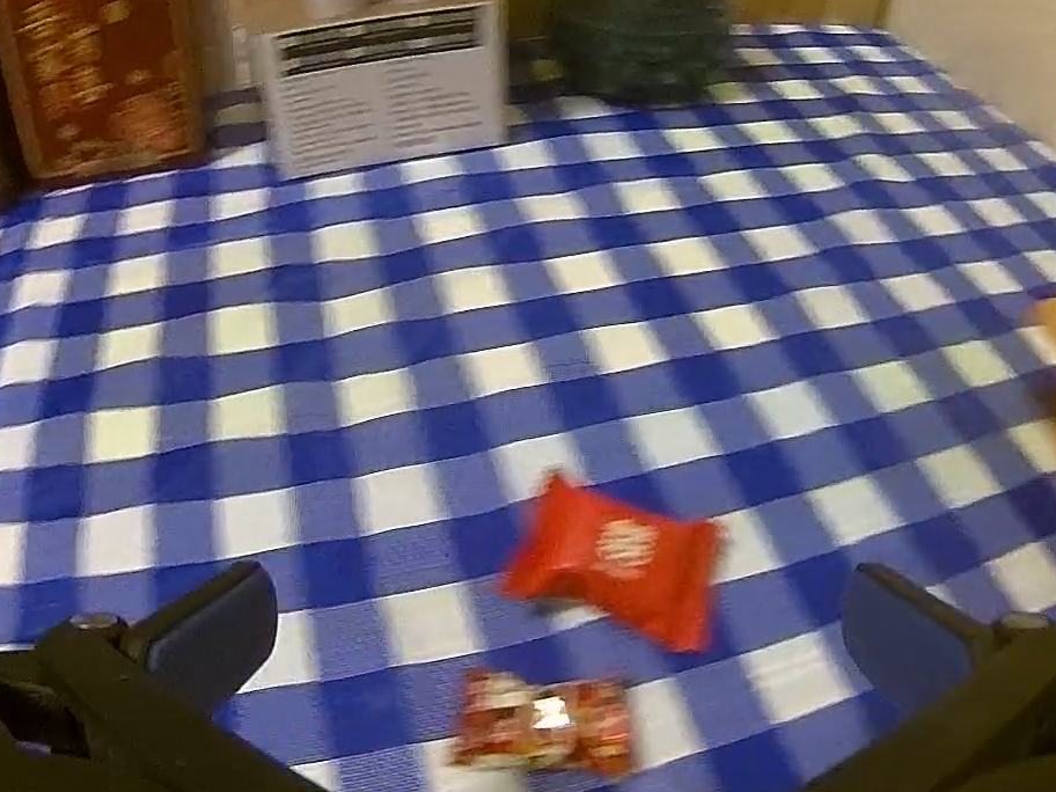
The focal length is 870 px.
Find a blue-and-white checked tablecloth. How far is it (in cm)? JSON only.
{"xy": [307, 369], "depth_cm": 35.7}
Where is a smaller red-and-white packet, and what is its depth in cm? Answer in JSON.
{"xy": [544, 723], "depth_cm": 24.1}
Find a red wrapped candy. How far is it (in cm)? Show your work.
Pixel: (614, 561)
Opposite edges: (526, 531), (713, 593)
Size in the image = sqrt((713 - 526)^2 + (593 - 531)^2) = 197 px
Actual size: about 6.6 cm
Depth = focal length * actual size / size in the image = 870 * 6.6 / 197 = 29.1 cm
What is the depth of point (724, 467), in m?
0.327
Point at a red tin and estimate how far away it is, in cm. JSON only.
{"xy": [104, 45], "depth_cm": 40.2}
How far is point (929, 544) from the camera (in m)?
0.301
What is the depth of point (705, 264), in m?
0.422
